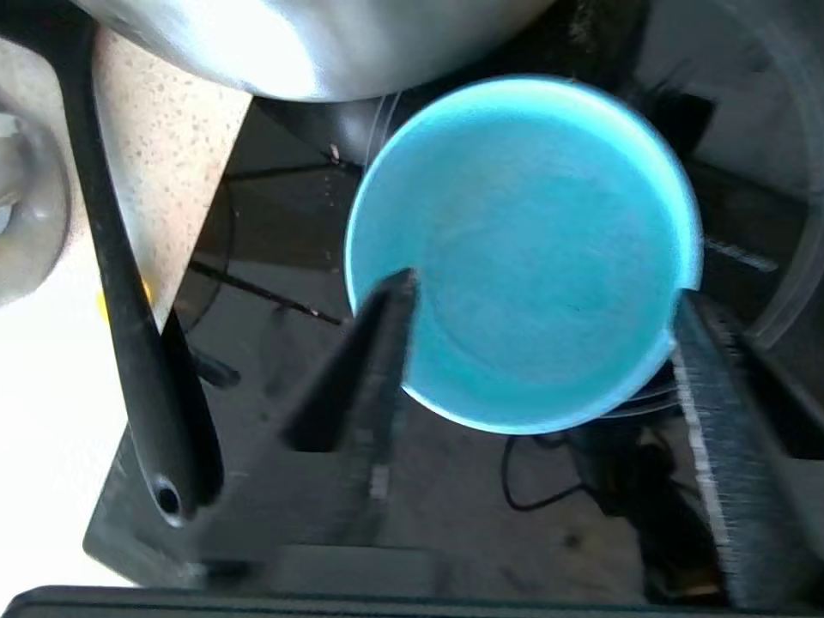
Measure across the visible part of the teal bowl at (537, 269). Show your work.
True size ≈ 11.2 cm
Edges: (432, 104), (622, 402)
Size in pixels = √((622 - 432)² + (402 - 104)²) = 353 px
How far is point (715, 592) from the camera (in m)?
0.219
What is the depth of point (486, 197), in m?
0.204
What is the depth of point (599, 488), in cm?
22.6
